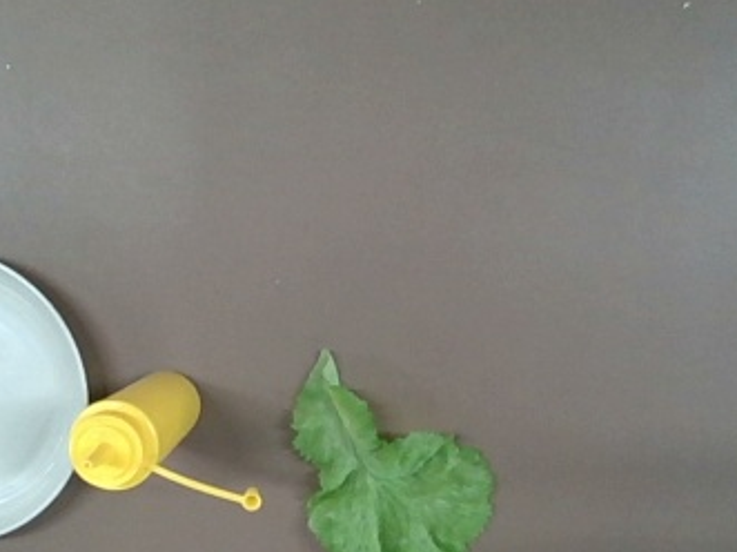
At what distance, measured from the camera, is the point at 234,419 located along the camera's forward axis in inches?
22.51

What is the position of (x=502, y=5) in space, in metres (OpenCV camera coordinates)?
(0.082, -0.168, 0.569)

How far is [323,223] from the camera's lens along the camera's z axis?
57.0 centimetres

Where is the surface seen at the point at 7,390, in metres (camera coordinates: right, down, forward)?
(-0.244, 0.077, 0.561)

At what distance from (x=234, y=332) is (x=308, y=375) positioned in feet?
0.18

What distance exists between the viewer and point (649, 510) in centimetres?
58.1

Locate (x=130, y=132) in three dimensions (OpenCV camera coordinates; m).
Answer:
(-0.156, -0.092, 0.565)

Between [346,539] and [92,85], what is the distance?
1.111 ft

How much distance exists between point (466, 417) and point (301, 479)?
0.12 meters

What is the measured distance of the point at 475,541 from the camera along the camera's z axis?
22.75 inches

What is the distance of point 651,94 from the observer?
1.881ft

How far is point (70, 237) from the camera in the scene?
0.56 metres

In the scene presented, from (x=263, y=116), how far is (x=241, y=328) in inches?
5.42

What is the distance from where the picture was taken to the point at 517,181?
573 millimetres

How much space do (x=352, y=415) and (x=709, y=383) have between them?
23.7cm

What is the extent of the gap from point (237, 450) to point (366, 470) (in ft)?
0.29

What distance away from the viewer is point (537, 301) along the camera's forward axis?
0.57 meters

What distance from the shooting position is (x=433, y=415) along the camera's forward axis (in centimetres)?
57.6
